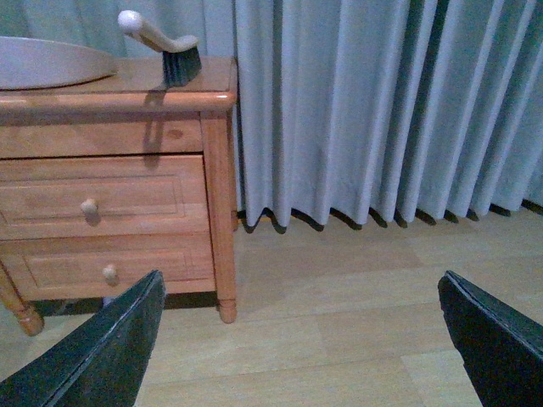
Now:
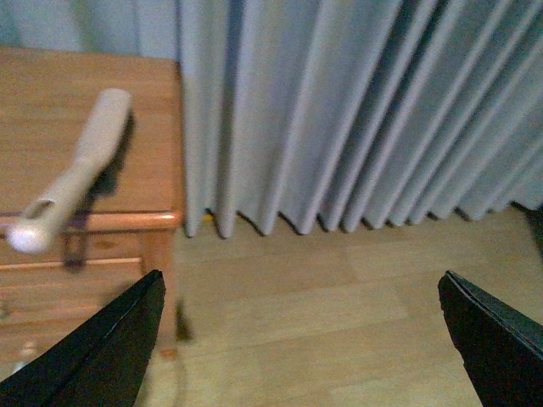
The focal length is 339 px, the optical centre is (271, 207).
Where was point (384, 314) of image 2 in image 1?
hidden
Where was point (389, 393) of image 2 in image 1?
out of view
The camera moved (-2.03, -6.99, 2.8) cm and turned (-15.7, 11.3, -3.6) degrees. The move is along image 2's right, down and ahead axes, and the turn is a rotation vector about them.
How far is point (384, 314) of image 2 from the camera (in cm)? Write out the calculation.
Same point in image 1: hidden, so can't triangulate
Depth by eye ~ 93.5 cm
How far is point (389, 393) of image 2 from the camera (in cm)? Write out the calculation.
Same point in image 1: out of view, so can't triangulate
Depth by eye ~ 78.0 cm
